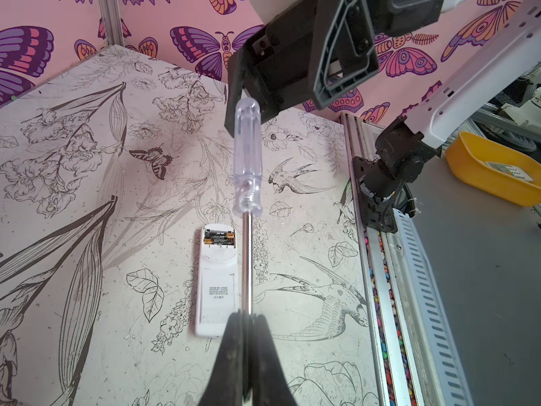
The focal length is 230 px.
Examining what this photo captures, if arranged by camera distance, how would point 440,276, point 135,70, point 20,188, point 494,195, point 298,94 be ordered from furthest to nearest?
1. point 494,195
2. point 135,70
3. point 440,276
4. point 20,188
5. point 298,94

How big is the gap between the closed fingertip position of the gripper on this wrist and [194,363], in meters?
0.22

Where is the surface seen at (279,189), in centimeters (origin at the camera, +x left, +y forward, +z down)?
(-1.3, 46.3, -2.6)

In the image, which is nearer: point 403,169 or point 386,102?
point 403,169

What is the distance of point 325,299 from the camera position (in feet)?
1.17

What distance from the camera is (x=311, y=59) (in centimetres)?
13.9

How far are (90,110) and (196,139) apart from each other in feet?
0.73

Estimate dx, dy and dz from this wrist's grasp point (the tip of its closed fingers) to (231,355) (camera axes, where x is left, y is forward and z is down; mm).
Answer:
(1, -24, -5)

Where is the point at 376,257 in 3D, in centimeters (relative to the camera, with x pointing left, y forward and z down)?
(-18.8, 43.7, 9.1)

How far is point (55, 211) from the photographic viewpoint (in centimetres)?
29.9

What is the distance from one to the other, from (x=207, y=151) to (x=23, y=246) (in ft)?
1.03

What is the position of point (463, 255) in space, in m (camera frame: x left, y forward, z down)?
(-0.379, 0.501, 0.097)

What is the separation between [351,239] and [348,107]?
17.81 inches

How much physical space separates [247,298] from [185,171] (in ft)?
1.19

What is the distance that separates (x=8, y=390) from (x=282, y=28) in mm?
395

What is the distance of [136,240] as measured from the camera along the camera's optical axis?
0.31 m

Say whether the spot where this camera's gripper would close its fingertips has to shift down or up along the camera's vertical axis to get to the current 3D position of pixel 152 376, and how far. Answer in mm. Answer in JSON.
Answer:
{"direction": "down", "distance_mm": 128}

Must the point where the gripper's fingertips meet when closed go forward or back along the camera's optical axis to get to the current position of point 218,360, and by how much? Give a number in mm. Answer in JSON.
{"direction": "back", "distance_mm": 26}

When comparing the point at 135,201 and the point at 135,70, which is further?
the point at 135,70

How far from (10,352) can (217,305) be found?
214 mm

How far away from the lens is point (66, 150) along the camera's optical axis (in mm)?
360

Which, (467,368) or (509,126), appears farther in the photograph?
(509,126)

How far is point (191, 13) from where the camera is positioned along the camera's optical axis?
593 mm

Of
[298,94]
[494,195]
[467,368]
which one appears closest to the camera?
[298,94]

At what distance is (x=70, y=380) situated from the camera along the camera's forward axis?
0.701 feet

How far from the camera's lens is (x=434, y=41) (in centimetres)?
59.7

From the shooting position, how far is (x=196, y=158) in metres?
0.44
